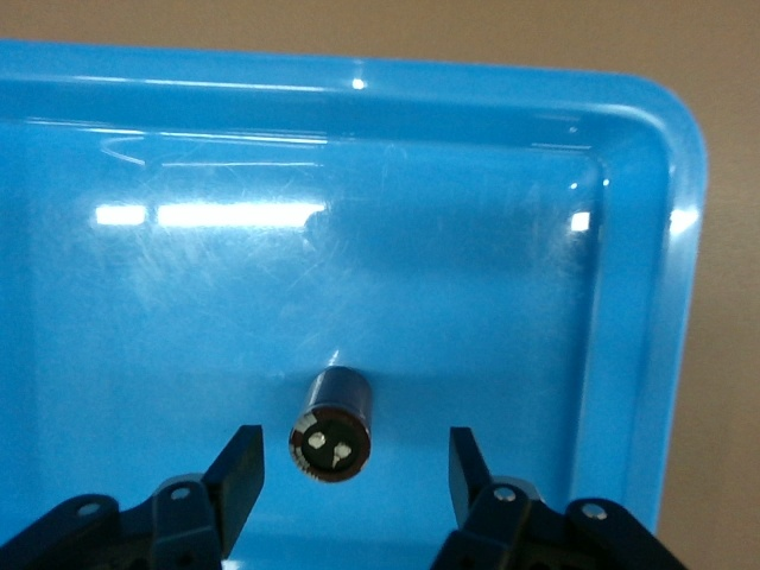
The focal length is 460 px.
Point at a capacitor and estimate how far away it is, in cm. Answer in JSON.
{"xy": [330, 430], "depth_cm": 16.5}
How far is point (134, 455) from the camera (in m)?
0.217
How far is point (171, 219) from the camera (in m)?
0.202
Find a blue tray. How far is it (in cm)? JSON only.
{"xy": [230, 225], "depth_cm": 20.2}
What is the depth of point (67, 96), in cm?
17.7
